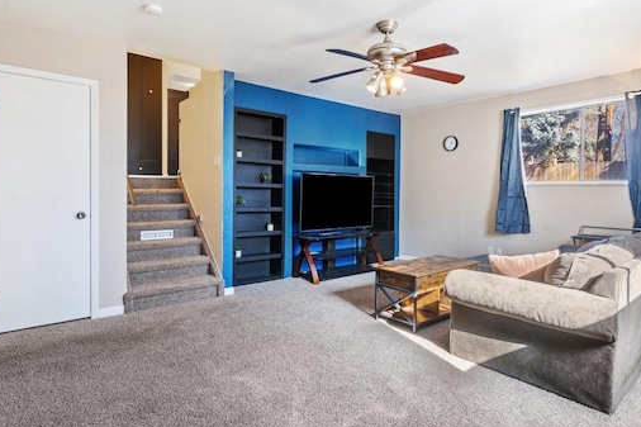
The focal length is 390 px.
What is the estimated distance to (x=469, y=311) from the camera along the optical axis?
101 inches

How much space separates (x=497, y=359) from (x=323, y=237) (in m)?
2.93

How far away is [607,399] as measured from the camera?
196cm

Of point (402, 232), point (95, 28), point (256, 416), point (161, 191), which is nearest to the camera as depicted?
point (256, 416)

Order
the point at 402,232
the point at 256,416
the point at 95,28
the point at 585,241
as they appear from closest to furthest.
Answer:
the point at 256,416, the point at 95,28, the point at 585,241, the point at 402,232

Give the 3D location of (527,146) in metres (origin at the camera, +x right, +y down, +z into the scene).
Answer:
(2.74, -0.89, 4.87)

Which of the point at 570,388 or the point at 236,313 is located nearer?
the point at 570,388

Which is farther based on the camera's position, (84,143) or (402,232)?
(402,232)

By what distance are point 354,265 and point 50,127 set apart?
13.0 ft

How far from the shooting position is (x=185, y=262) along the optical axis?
14.6 feet

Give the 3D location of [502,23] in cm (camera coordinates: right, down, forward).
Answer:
(142, -148, 285)

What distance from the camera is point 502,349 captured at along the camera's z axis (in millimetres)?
2406

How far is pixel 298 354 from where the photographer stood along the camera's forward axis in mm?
2818

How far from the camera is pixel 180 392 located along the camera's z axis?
2330 millimetres

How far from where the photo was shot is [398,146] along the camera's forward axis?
256 inches

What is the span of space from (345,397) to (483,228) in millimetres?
3877

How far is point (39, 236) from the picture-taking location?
3.42 metres

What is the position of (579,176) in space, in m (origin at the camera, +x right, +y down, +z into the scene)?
(3.10, -0.44, 4.38)

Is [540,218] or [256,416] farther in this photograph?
[540,218]

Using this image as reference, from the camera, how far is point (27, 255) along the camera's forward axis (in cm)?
339

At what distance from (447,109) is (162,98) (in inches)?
193

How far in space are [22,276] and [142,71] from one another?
4497 millimetres

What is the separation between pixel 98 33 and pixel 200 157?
190 cm
